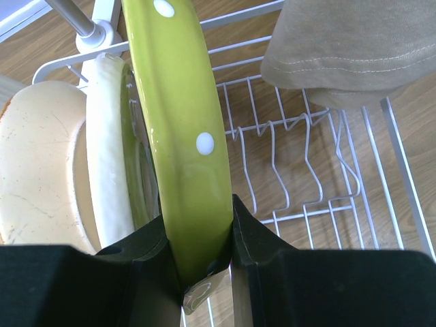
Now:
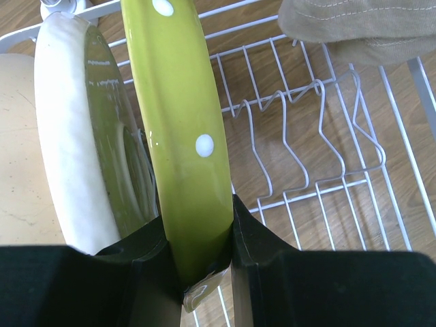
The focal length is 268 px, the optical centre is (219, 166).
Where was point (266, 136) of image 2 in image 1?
[262, 158]
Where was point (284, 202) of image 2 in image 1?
[273, 220]
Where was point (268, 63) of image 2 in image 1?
[268, 93]
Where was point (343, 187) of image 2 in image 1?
[329, 210]
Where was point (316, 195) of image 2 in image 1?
[303, 216]
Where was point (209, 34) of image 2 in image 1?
[218, 66]
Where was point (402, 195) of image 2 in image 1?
[386, 223]
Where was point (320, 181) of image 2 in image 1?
[308, 204]
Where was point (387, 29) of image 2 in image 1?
[337, 83]
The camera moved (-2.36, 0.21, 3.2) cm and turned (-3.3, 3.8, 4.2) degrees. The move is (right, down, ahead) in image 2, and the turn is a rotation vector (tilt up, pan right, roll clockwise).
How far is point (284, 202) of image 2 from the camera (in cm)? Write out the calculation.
Match in image 1: (273, 220)
Lens distortion: small
Without the rotation = (273, 220) rotated by (3.3, -3.8, -4.2) degrees = (257, 200)
Shift in x = 257 - 284 = -27 px
Pixels from centre = 257 - 219 = 38 px
Depth = (focal length × move right - pixels from centre × move ahead) / shift = (268 × (-2.36) - 38 × 3.2) / (-27) = (-632.48 - 121.6) / (-27) = -754.08 / (-27) = 27.9 cm
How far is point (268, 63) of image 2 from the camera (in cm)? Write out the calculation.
Match in image 1: (268, 93)
Lens distortion: small
Without the rotation = (268, 93) rotated by (3.3, -3.8, -4.2) degrees = (244, 74)
Shift in x = 244 - 268 = -24 px
Pixels from centre = 244 - 219 = 25 px
Depth = (focal length × move right - pixels from centre × move ahead) / shift = (268 × (-2.36) - 25 × 3.2) / (-24) = (-632.48 - 80) / (-24) = -712.48 / (-24) = 29.7 cm
